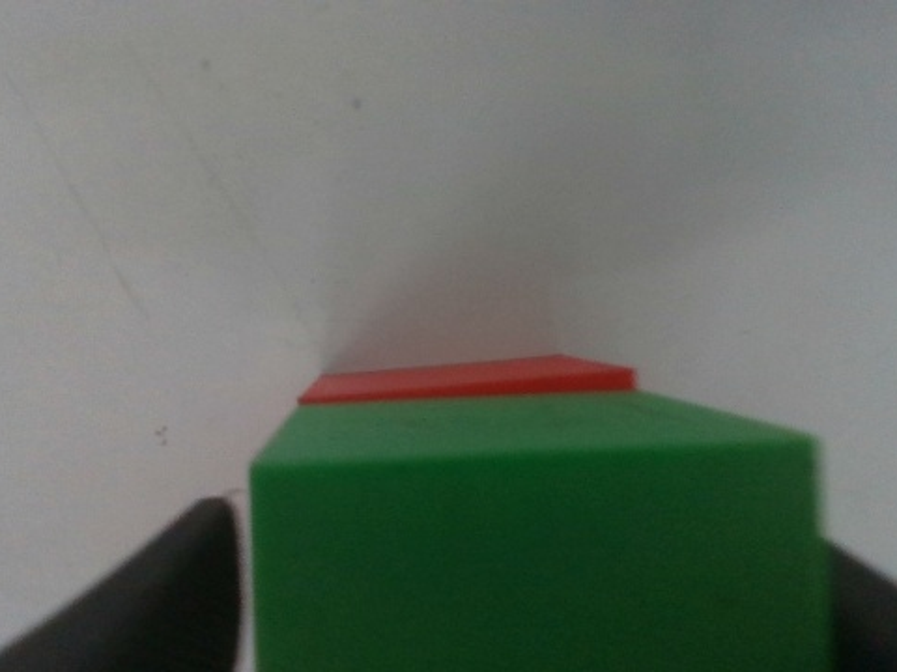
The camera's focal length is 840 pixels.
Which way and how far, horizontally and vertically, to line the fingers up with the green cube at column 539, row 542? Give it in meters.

right: 0.003, up: 0.028

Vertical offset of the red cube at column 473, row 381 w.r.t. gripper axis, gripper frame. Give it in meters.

up: 0.007

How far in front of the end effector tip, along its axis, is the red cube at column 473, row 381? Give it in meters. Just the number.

0.039

